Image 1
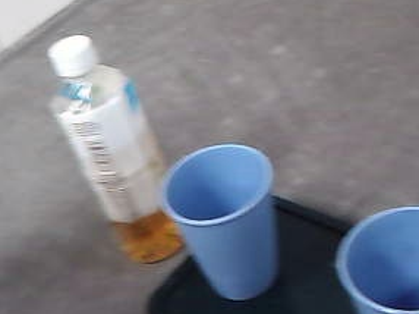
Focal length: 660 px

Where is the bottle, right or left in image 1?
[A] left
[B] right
[A]

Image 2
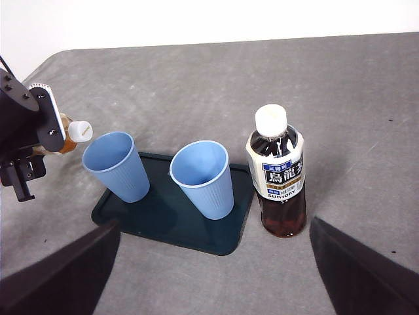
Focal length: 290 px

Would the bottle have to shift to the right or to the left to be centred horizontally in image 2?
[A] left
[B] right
[A]

